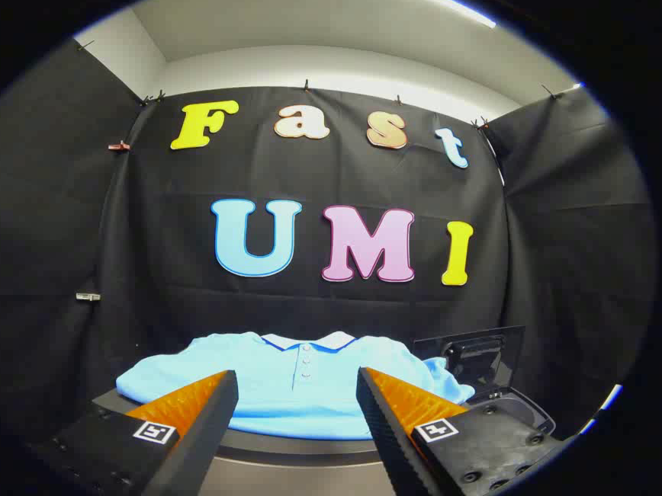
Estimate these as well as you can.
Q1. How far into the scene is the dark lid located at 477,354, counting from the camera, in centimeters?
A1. 44.6cm

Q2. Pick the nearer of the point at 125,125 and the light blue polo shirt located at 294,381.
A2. The light blue polo shirt located at 294,381

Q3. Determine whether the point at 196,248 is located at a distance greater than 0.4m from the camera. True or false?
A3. True

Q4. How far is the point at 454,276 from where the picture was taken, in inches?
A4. 37.8in

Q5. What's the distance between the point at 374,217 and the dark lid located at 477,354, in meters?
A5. 0.653m

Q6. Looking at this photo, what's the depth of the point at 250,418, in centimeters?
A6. 16.8cm

